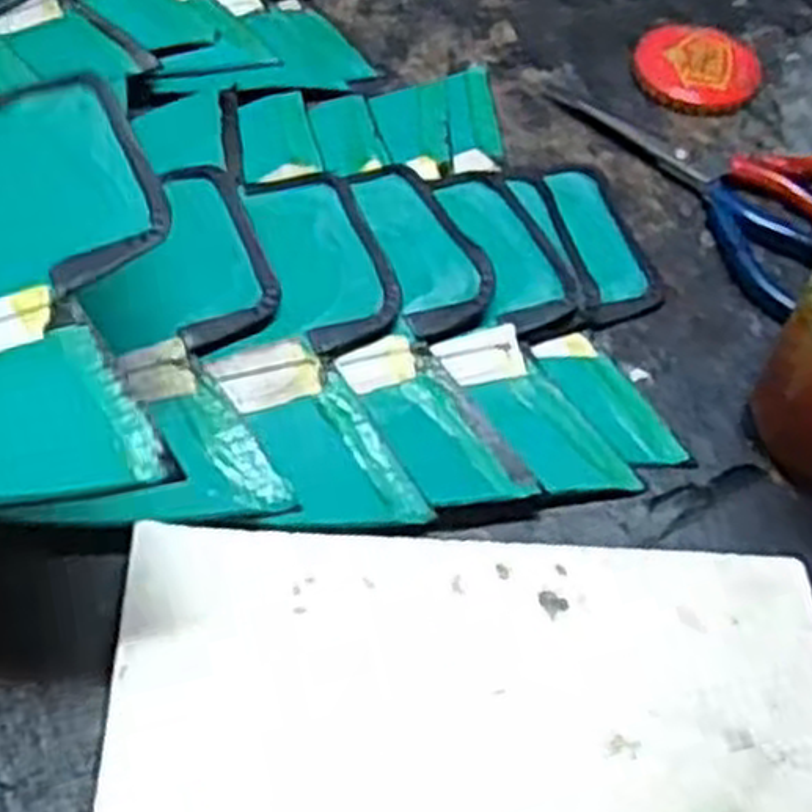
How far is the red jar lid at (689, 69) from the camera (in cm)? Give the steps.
Opposite edges: (632, 69), (762, 69)
Physical span ≈ 6.3 cm
Span in the image = 762 - 632 = 130 px
Focal length ≈ 1160 px
Depth = focal length × physical span / span in the image = 1160 × 6.3 / 130 = 56.2 cm
